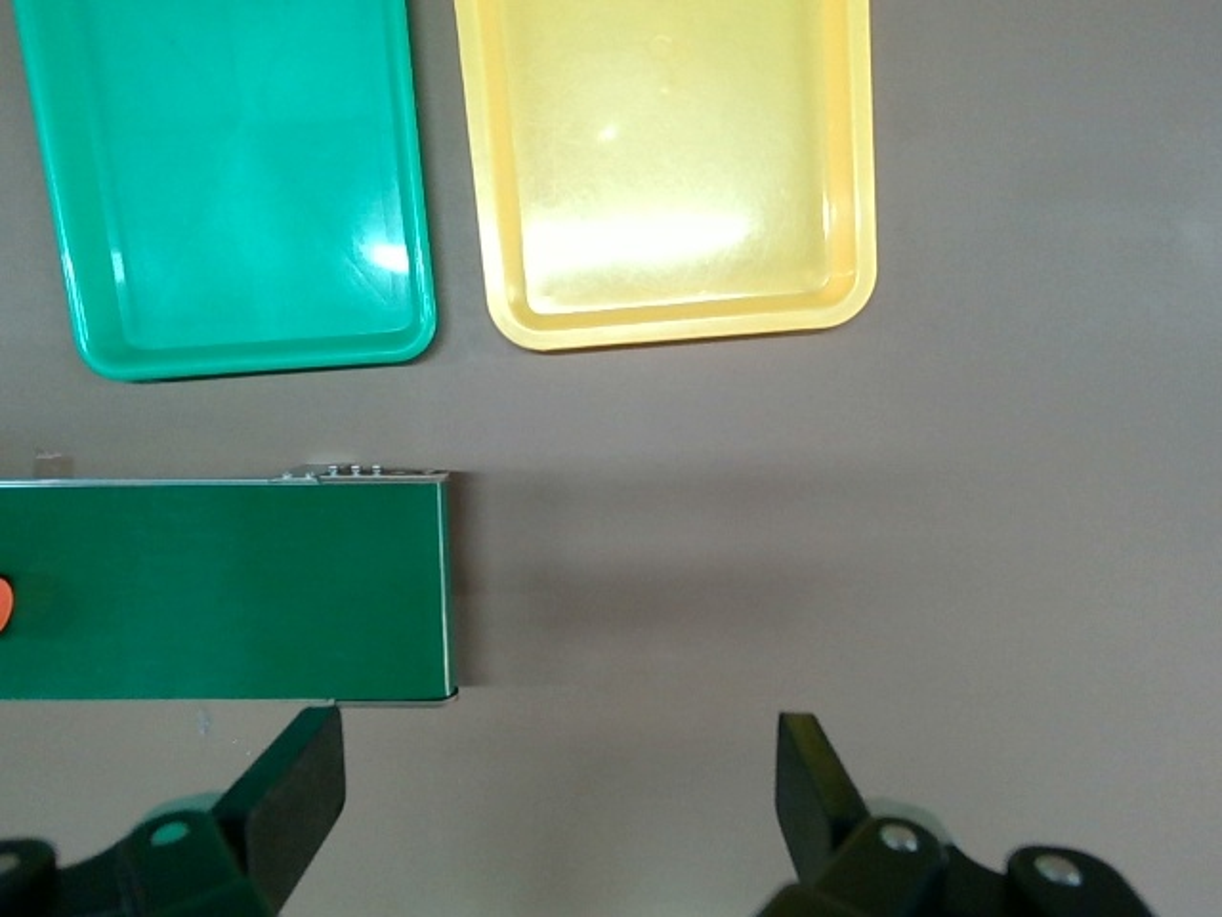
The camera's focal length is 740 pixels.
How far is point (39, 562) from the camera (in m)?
0.48
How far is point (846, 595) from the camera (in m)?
0.56
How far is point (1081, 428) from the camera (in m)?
0.54
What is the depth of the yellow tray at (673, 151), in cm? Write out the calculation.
Physical size ≈ 26.6 cm
Edge pixels: (476, 175), (871, 162)
Apparent size = √((871 − 476)² + (175 − 162)²) = 395 px
Distance = focal length × physical size ÷ apparent size = 740 × 26.6 ÷ 395 = 49.8 cm
